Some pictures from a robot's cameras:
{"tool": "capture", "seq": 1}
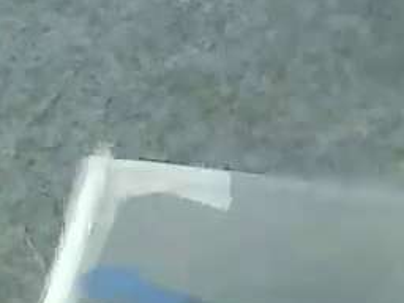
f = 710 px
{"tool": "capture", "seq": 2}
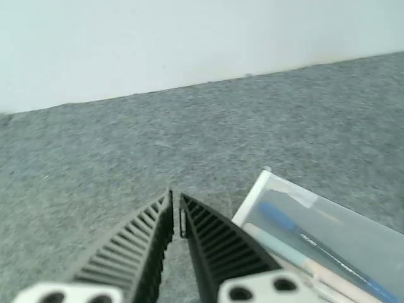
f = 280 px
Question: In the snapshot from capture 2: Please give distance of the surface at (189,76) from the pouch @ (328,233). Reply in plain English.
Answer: Around 0.310 m.

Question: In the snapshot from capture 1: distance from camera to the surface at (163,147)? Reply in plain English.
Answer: Roughly 0.310 m.

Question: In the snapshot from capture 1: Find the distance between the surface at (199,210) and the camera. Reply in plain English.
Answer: Roughly 0.290 m.

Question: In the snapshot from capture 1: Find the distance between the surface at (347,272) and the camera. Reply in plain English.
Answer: It's about 0.266 m away.

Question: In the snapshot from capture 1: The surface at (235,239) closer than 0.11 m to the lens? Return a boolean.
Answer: False

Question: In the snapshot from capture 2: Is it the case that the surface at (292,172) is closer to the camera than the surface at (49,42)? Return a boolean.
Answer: True

